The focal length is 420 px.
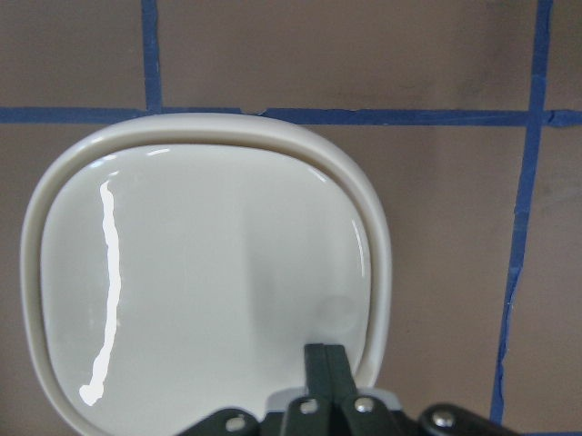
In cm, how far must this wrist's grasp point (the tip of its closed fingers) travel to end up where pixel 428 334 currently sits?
16.6

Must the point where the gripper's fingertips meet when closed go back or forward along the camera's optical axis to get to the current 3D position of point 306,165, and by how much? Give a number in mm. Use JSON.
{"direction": "back", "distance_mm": 21}

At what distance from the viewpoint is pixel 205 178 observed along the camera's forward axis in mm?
140

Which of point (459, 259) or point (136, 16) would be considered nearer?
point (136, 16)

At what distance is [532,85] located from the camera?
26.8cm

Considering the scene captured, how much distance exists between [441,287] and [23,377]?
30.3 cm

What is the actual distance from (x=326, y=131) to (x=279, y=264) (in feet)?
0.472

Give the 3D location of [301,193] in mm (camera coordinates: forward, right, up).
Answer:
(141, 2, 7)

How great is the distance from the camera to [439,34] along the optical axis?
0.854 feet

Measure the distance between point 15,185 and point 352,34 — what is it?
23.5 cm

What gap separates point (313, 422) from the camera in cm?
10.6

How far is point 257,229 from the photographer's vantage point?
0.144m

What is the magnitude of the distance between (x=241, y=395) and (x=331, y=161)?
0.094m

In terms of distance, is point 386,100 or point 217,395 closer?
point 217,395

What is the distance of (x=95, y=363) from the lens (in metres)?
0.153

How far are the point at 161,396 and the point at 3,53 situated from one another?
231mm

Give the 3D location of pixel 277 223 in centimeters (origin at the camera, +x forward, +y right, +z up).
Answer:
(14.4, -0.6, -0.3)

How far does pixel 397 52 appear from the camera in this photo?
0.261 m

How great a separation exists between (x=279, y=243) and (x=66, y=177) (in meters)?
0.074

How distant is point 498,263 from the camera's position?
29.1 centimetres

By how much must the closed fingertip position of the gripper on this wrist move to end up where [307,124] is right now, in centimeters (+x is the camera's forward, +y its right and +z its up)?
(10.9, -0.4, 11.8)

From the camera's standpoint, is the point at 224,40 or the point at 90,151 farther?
the point at 224,40

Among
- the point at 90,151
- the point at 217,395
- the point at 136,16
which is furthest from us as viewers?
the point at 136,16

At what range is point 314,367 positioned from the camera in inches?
5.46

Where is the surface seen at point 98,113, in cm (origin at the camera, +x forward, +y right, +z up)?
(26.2, -12.4, 6.3)

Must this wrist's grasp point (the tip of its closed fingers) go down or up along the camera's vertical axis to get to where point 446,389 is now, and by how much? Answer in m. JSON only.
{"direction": "down", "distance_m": 0.069}

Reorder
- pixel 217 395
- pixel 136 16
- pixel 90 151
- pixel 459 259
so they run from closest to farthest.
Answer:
pixel 90 151 < pixel 217 395 < pixel 136 16 < pixel 459 259
